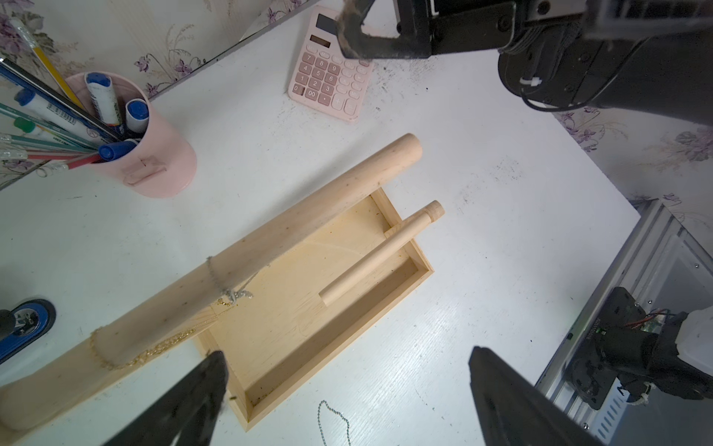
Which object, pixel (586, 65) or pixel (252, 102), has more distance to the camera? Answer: Seen from the camera, of pixel (586, 65) and pixel (252, 102) the further one is pixel (252, 102).
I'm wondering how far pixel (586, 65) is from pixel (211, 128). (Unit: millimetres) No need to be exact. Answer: The direct distance between pixel (211, 128) and pixel (586, 65) works out to 429 mm.
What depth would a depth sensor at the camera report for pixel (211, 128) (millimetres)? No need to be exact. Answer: Pixel (211, 128) appears at a camera distance of 376 mm.
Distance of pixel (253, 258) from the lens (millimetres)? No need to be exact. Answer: The range from the camera to pixel (253, 258) is 123 mm.
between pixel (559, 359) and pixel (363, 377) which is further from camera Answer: Depth comparison of pixel (559, 359) and pixel (363, 377): the farther is pixel (559, 359).
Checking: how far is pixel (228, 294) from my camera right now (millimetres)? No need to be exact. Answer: The image puts pixel (228, 294) at a depth of 124 mm.
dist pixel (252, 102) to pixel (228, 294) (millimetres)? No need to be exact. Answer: Between pixel (252, 102) and pixel (228, 294), the distance is 355 mm.
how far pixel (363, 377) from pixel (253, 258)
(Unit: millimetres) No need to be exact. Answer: The distance from pixel (363, 377) to pixel (253, 258) is 306 mm.
